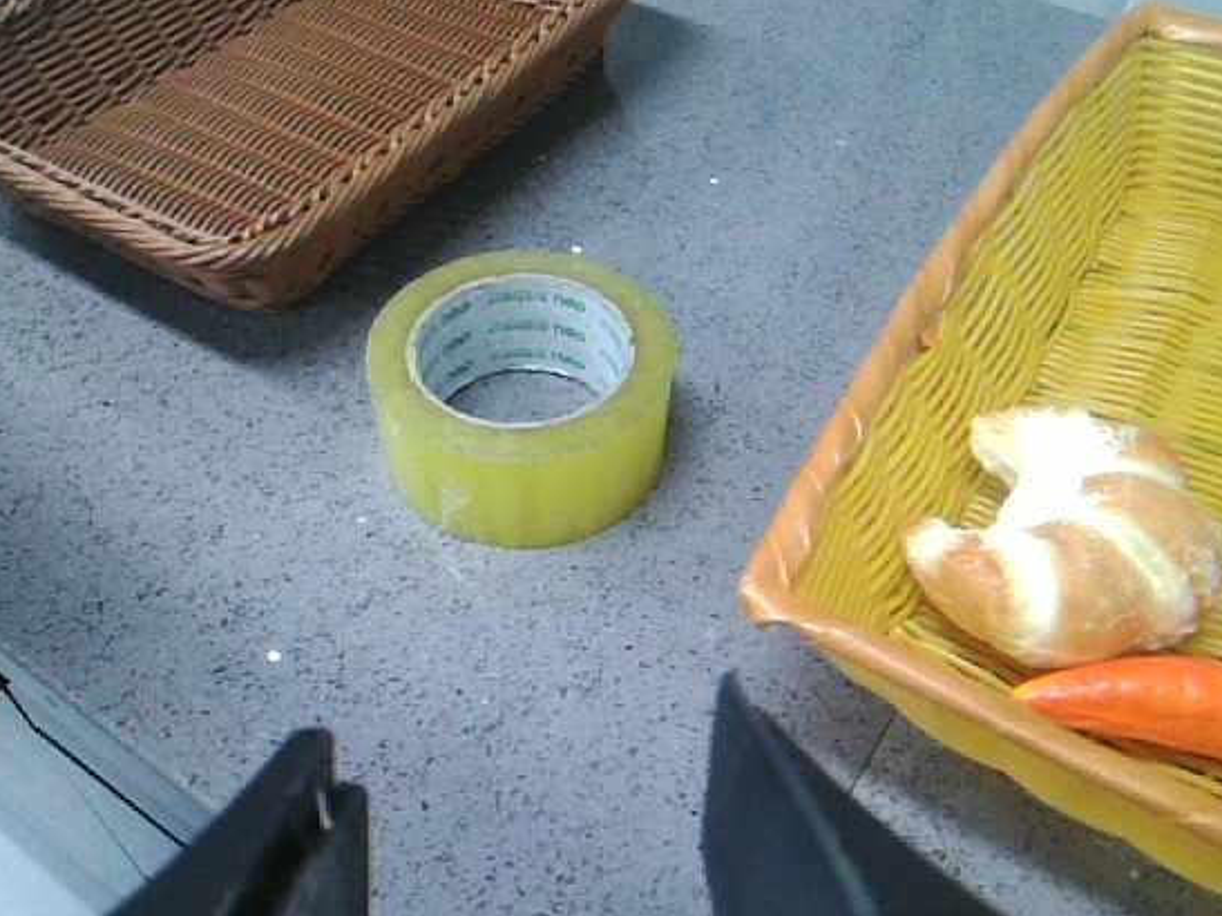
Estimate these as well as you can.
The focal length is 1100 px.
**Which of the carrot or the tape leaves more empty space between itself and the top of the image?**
The carrot

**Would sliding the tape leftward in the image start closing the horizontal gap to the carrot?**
No

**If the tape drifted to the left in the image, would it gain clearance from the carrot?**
Yes

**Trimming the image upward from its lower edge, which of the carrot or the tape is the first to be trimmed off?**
The carrot

